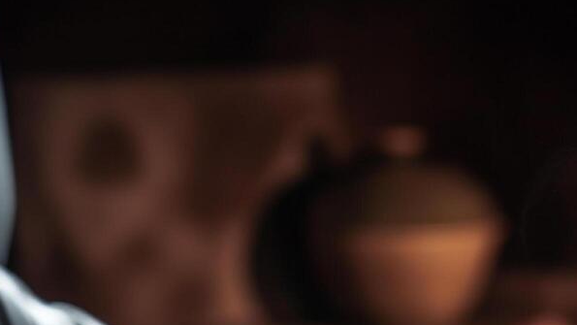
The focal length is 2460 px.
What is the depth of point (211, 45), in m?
2.496
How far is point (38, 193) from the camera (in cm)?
231.2
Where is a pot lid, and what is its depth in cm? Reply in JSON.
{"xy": [406, 189], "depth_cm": 241.3}
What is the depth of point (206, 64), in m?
2.464
